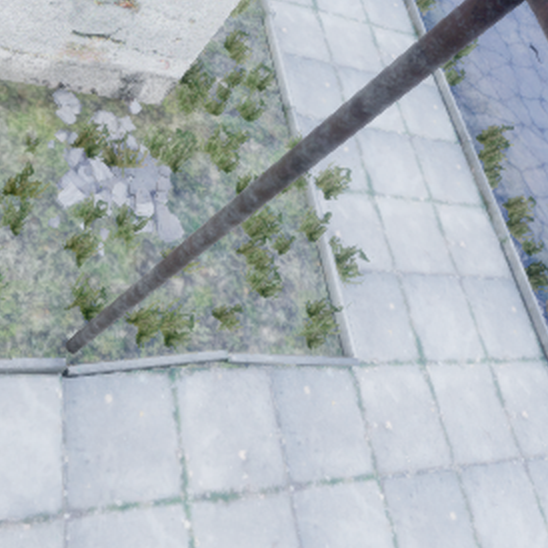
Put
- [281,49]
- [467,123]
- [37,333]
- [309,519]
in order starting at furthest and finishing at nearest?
1. [467,123]
2. [281,49]
3. [309,519]
4. [37,333]

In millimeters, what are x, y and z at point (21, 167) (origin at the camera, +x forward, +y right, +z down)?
(5581, -2344, -979)

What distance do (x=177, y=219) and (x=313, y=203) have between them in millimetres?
1726

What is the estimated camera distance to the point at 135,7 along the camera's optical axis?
5179 millimetres

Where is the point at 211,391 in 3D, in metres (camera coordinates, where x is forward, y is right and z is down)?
(5.98, -0.60, 0.97)

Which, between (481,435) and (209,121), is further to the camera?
(481,435)

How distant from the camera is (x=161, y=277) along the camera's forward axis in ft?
12.9

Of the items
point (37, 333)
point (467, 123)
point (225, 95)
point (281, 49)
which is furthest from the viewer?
point (467, 123)

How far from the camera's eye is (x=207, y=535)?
556cm

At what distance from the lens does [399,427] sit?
23.1 feet

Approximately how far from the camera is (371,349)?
722cm

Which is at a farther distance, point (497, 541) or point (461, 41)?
point (497, 541)

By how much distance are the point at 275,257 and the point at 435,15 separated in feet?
20.6

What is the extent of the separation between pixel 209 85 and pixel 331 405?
11.5 ft

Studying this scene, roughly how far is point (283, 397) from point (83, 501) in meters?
2.07

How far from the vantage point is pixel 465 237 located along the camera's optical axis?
880 centimetres

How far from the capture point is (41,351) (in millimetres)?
5206

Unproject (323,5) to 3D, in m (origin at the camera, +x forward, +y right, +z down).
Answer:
(9.11, 0.74, -4.00)

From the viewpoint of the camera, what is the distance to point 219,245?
6562 mm

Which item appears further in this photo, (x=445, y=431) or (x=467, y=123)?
(x=467, y=123)

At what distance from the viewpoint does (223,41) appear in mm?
7669

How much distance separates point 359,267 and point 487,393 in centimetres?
193

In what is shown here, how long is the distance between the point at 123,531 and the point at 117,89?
13.0 ft
